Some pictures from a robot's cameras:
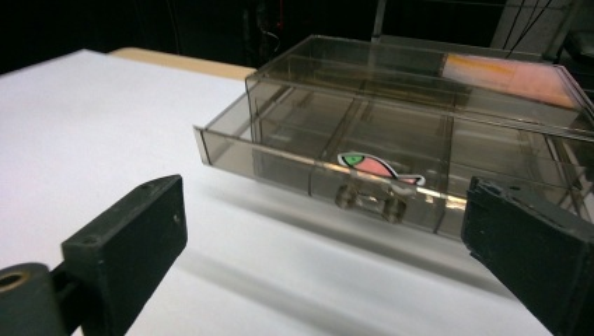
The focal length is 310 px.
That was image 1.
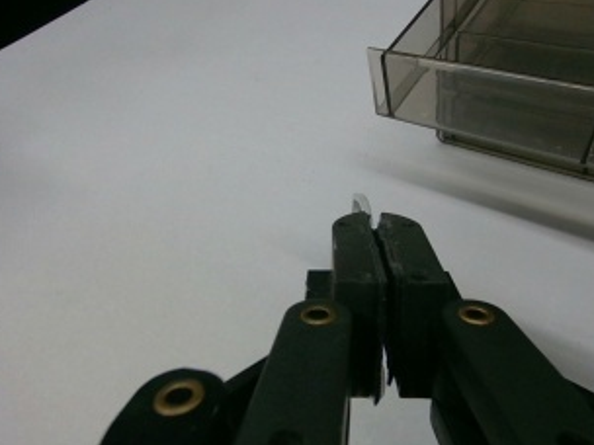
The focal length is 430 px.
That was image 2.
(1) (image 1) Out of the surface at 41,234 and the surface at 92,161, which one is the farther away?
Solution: The surface at 92,161 sits farther back.
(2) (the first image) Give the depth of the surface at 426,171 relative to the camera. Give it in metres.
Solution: Around 0.199 meters.
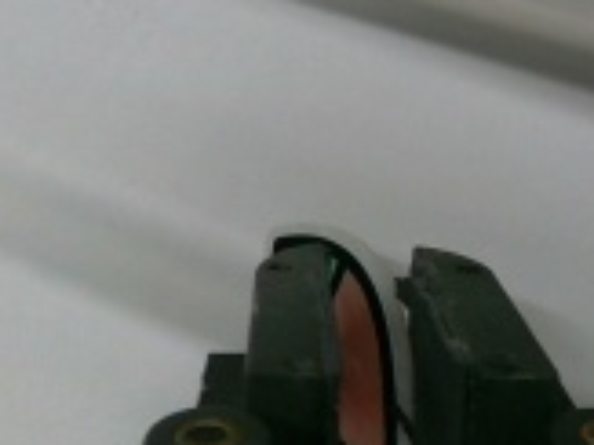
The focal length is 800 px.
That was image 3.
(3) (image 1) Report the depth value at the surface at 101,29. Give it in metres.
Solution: Its depth is about 1.386 meters.
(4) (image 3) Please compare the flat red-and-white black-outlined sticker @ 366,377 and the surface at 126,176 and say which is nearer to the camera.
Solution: The nearer one is the flat red-and-white black-outlined sticker @ 366,377.
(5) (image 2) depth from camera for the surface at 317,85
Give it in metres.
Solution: Looks like 0.321 meters.
